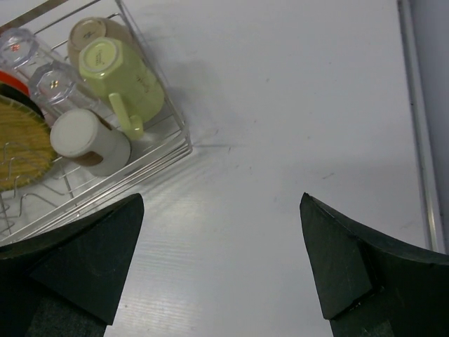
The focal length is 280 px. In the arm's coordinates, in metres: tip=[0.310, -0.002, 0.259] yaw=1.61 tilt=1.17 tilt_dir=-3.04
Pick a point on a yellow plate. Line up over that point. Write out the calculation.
Yellow plate: pixel (27, 152)
Going straight down, the gripper lands at: (252, 230)
Gap right in the picture ≈ -0.330 m
Gap up in the picture ≈ 0.110 m
Picture right, in the arm's axes = (cos(yaw), sin(yaw)) = (cos(1.61), sin(1.61)) = (-0.039, 0.999)
Picture up, in the arm's axes = (-sin(yaw), cos(yaw)) = (-0.999, -0.039)
Move = gap right * picture right + gap up * picture up = -0.330 * (-0.039, 0.999) + 0.110 * (-0.999, -0.039) = (-0.097, -0.334) m
Target = tip + move = (0.310, -0.002) + (-0.097, -0.334) = (0.213, -0.336) m
Distance to move = sqrt((-0.097)^2 + (-0.334)^2) = 0.348 m
Already lined up (within 0.02 m)? 0.348 >= 0.02, so no
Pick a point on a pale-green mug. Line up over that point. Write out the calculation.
Pale-green mug: pixel (117, 75)
Going straight down, the gripper lands at: (252, 230)
Gap right in the picture ≈ -0.153 m
Gap up in the picture ≈ 0.177 m
Picture right, in the arm's axes = (cos(yaw), sin(yaw)) = (cos(1.61), sin(1.61)) = (-0.039, 0.999)
Picture up, in the arm's axes = (-sin(yaw), cos(yaw)) = (-0.999, -0.039)
Move = gap right * picture right + gap up * picture up = -0.153 * (-0.039, 0.999) + 0.177 * (-0.999, -0.039) = (-0.171, -0.160) m
Target = tip + move = (0.310, -0.002) + (-0.171, -0.160) = (0.139, -0.162) m
Distance to move = sqrt((-0.171)^2 + (-0.160)^2) = 0.234 m
Already lined up (within 0.02 m)? 0.234 >= 0.02, so no
